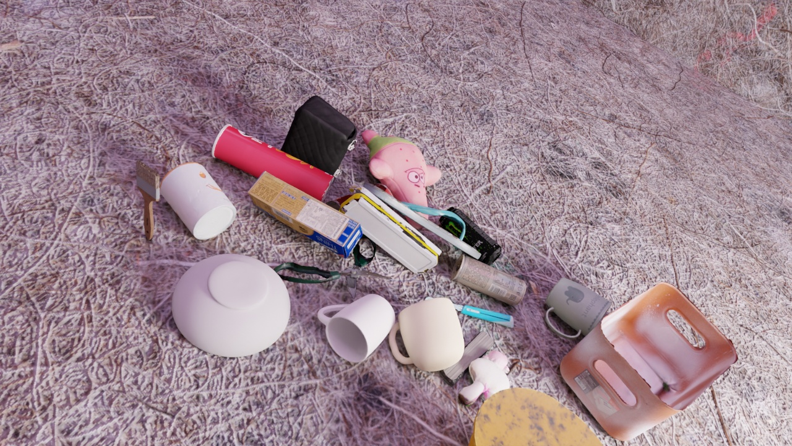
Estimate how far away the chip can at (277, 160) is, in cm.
107.0
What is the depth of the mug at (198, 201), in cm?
94.4
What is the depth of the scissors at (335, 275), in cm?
98.6
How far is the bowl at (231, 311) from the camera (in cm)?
85.7
